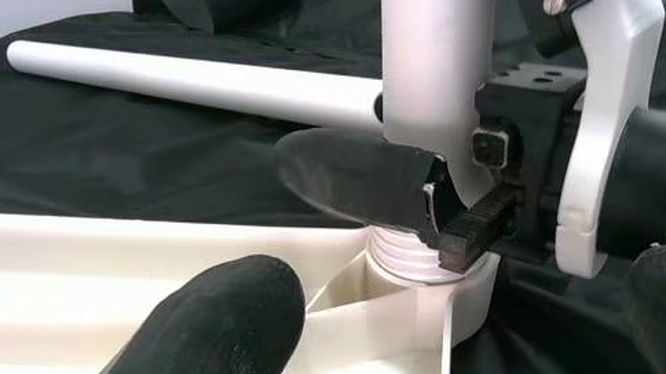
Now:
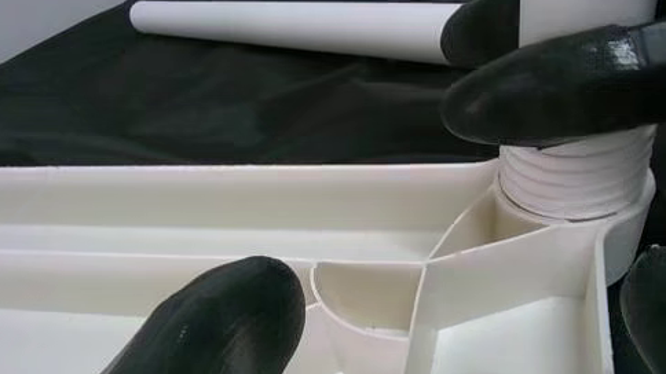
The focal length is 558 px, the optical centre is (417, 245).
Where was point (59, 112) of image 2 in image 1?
out of view
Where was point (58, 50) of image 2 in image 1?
out of view
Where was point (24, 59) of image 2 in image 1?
out of view
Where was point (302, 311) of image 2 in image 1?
on the gripper
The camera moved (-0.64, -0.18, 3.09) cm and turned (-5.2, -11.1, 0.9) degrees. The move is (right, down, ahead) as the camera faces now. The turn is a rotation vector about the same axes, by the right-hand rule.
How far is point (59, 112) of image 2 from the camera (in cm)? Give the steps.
Match in image 1: out of view, so can't triangulate
Depth ≈ 37.8 cm
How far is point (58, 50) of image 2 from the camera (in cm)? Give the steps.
Match in image 1: out of view, so can't triangulate
Depth ≈ 47.0 cm
